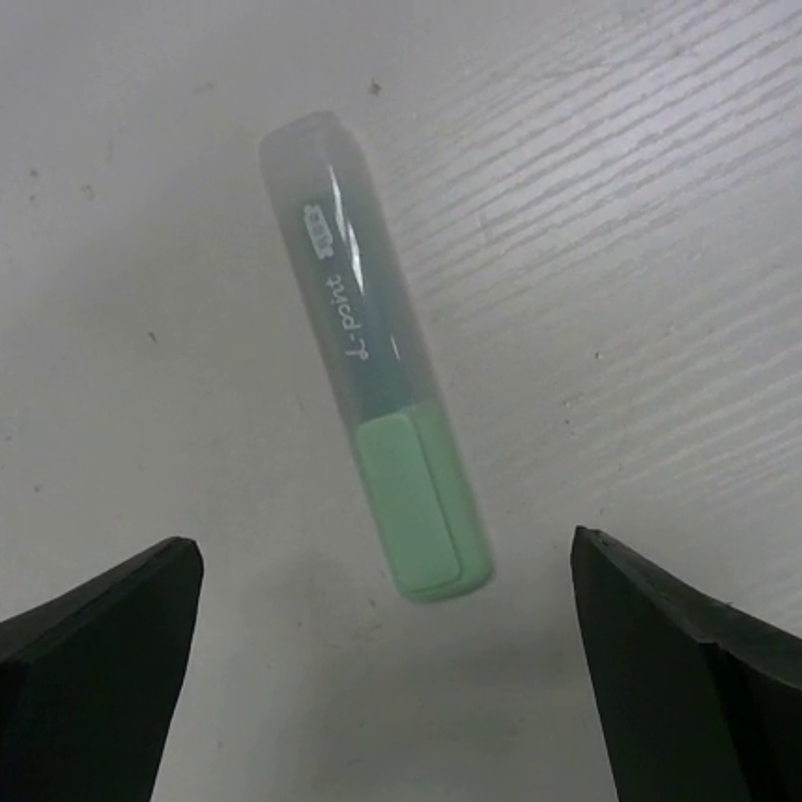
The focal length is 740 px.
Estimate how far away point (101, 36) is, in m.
0.195
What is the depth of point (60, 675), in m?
0.091
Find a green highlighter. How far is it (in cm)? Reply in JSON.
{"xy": [374, 365], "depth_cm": 17.2}
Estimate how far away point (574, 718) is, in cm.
18.1
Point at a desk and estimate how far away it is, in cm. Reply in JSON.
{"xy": [782, 281], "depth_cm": 15.9}
